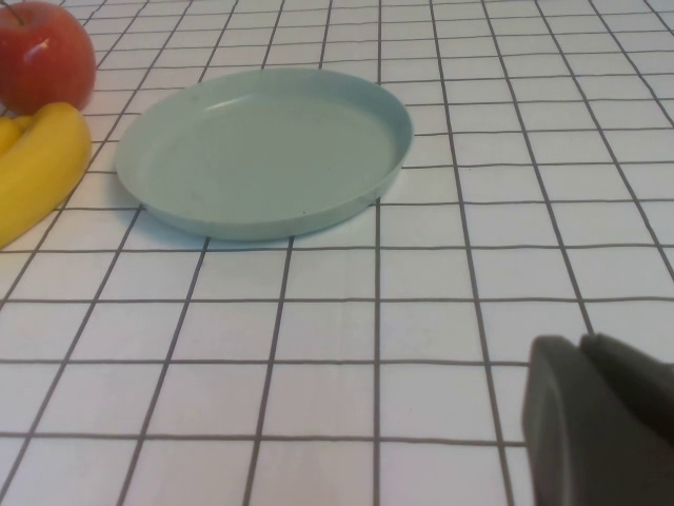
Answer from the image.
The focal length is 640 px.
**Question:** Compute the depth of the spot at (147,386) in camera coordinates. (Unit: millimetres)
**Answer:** 282

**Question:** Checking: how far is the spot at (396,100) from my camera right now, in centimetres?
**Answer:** 42.6

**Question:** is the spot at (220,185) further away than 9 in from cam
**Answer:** Yes

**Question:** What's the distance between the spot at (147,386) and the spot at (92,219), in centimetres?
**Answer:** 13.9

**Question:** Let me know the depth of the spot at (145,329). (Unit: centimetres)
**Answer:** 30.8

